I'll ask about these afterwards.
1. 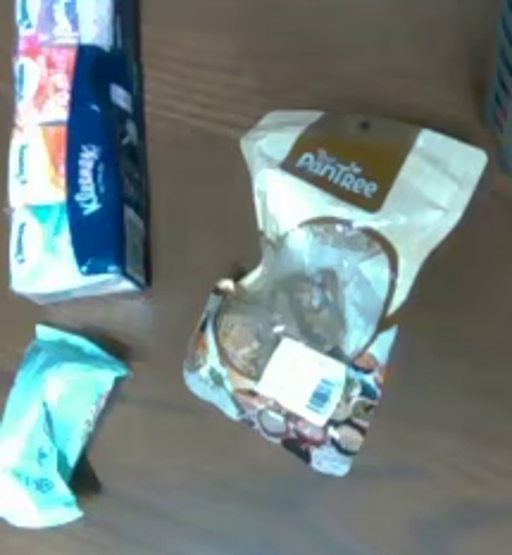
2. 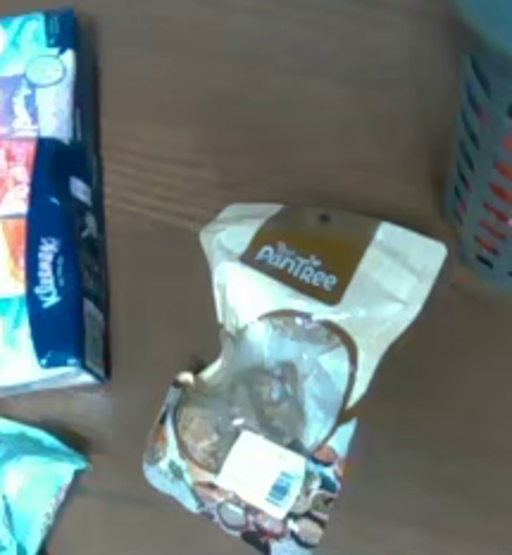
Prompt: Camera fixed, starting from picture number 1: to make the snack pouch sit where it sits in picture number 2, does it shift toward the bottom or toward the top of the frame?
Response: Toward the bottom.

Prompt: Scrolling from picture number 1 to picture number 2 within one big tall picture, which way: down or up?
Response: Up.

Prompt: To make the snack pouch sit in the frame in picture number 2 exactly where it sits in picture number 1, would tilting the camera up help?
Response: No.

